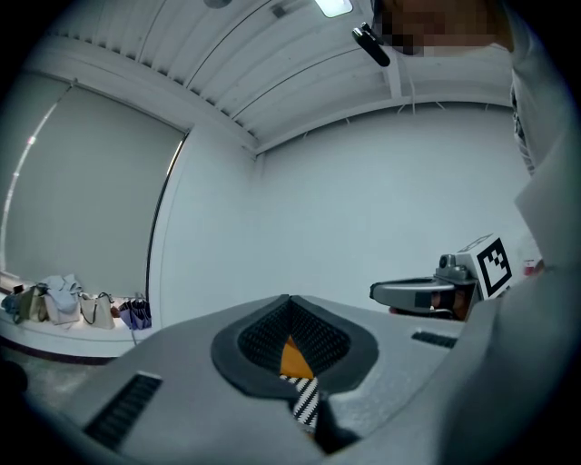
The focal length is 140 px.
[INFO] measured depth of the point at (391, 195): 99.4 cm
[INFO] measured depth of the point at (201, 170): 139.5 cm
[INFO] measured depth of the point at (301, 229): 143.5 cm
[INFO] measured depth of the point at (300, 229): 143.9 cm
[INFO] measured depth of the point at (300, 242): 140.2 cm
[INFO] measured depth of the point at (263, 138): 192.8 cm
